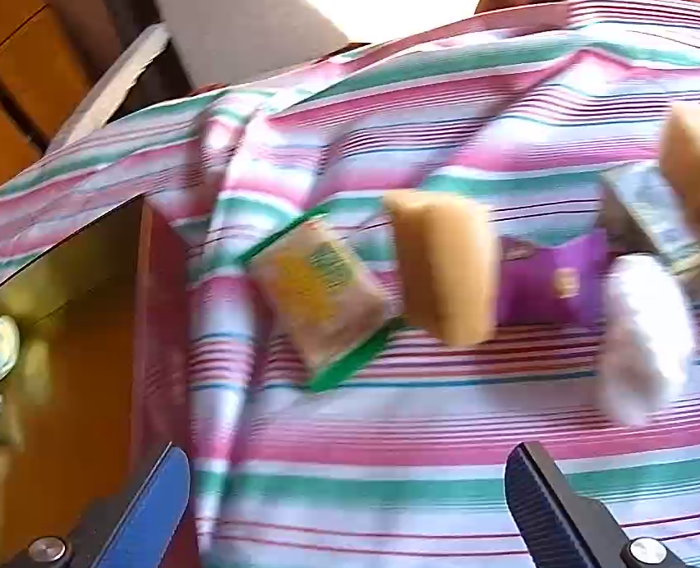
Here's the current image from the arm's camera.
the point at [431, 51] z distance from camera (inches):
14
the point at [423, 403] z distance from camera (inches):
9
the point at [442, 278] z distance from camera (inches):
7
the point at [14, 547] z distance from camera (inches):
10
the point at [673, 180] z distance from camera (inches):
9
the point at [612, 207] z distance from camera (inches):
9
